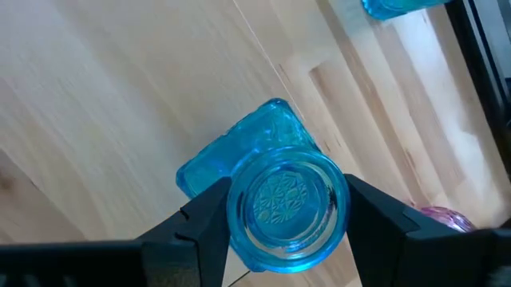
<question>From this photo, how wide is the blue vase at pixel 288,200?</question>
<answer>4.2 cm.</answer>
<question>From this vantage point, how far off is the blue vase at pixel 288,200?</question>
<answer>9.5 cm.</answer>
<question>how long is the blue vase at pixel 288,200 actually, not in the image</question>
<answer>6.5 cm.</answer>
